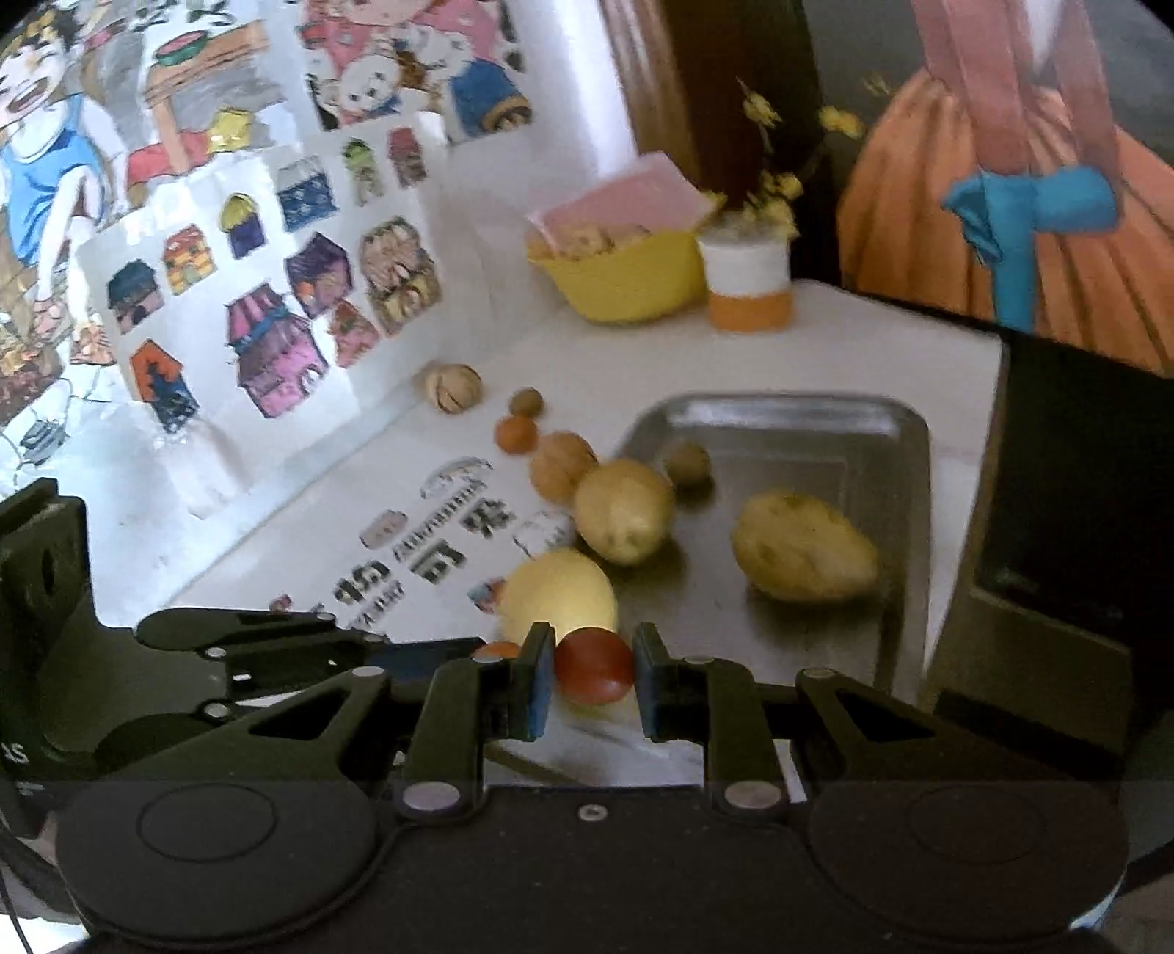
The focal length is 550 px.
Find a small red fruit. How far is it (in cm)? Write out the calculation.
Pixel: (593, 666)
Opposite edges: (594, 627), (594, 706)
Size in pixels = 706 - 627 = 79 px
Physical size ≈ 1.9 cm
Distance from the camera = focal length × physical size / size in pixels = 550 × 1.9 / 79 = 13.2 cm
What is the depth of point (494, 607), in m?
0.310
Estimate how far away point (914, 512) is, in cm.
25.9
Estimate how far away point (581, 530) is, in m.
0.297
